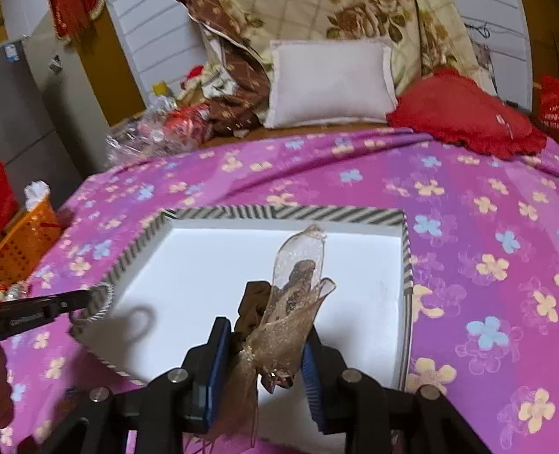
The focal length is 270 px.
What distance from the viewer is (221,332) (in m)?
0.097

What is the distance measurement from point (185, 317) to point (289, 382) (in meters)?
0.177

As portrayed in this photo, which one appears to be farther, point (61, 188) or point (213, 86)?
point (61, 188)

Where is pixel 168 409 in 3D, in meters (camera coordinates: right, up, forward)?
(-0.029, -0.048, 0.052)

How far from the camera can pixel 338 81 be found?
69.5 centimetres

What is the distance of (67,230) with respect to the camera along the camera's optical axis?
544 mm

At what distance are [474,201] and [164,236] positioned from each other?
0.451m

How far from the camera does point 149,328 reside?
0.242 m

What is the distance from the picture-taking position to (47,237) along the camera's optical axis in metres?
0.490

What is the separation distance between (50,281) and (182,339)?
38.2cm

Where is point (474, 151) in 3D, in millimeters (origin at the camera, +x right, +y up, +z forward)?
(381, 159, 395)

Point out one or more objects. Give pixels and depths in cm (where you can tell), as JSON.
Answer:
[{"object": "sheer glittery ribbon bow", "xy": [294, 282]}, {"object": "orange basket", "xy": [23, 239]}, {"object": "red cushion", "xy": [465, 119], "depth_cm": 42.5}, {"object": "bracelet", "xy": [106, 303]}, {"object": "white pillow", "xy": [330, 81], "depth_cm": 70.3}]

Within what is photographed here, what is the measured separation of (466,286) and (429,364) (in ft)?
0.302

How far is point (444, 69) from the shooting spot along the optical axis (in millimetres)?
596

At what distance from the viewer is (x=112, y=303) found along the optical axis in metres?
0.277

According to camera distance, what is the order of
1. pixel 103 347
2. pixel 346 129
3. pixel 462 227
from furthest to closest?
pixel 346 129, pixel 462 227, pixel 103 347

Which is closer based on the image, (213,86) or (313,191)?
(313,191)

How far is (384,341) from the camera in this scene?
0.185 m
